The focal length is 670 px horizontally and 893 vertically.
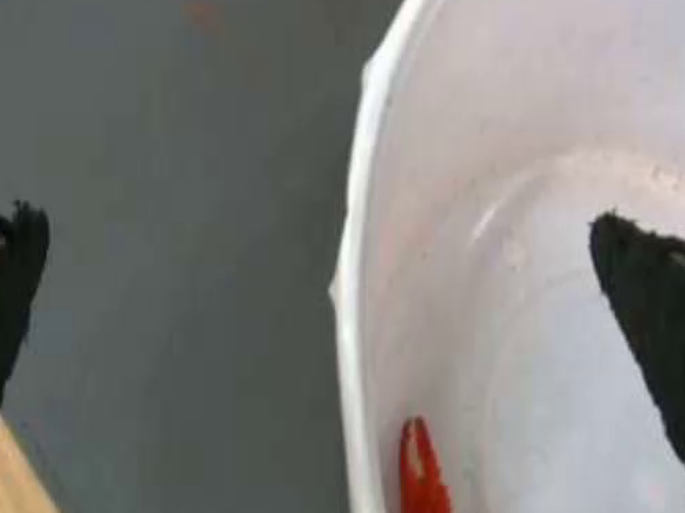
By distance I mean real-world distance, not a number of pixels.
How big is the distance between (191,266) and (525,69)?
4.74 inches

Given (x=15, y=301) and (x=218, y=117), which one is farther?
(x=218, y=117)

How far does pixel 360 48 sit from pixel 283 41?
0.03 metres

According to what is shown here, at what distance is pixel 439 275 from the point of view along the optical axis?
0.23 m

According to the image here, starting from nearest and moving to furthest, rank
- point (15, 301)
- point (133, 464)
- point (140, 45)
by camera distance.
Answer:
point (15, 301) < point (133, 464) < point (140, 45)

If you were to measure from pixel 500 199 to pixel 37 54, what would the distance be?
0.18 meters

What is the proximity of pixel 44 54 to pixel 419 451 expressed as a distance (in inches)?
6.94

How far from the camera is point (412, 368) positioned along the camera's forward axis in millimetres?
225

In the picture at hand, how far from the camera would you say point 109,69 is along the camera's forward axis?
24.7cm

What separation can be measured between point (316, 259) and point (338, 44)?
0.07 metres

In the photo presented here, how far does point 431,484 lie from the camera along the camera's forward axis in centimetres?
20.8

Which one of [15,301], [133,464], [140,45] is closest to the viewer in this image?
[15,301]

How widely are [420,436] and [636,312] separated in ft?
0.35

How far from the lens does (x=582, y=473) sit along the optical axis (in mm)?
227

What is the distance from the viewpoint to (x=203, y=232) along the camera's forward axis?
233mm

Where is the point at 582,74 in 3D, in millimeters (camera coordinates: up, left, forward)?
(46, -79, 229)

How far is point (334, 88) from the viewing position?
261 mm

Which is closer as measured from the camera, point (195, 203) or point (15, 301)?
point (15, 301)

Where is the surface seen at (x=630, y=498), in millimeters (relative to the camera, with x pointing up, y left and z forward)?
(-59, -92, 228)

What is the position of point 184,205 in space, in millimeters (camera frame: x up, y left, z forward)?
(14, 57, 235)

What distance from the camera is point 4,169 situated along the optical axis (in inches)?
8.96

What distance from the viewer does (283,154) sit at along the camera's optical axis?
0.25 meters

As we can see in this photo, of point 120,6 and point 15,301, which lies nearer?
point 15,301
